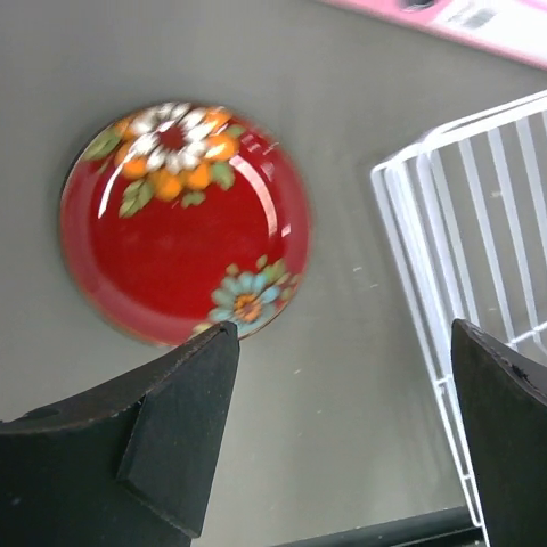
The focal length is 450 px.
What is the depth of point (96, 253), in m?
0.269
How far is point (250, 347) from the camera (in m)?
0.328
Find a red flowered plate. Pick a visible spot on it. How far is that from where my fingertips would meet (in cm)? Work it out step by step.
Where the fingertips would meet: at (342, 331), depth ≈ 14.9 cm
Red flowered plate: at (180, 222), depth ≈ 29.3 cm
Ahead = object depth - fingertip depth = 29.3 - 14.9 = 14.4 cm
Right of the fingertips ≈ -10.6 cm
Down from the fingertips ≈ -5.3 cm
Total distance = √(ahead² + right² + down²) = √(14.4² + (-10.6)² + (-5.3)²) = 18.6 cm
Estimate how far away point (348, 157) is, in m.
0.343
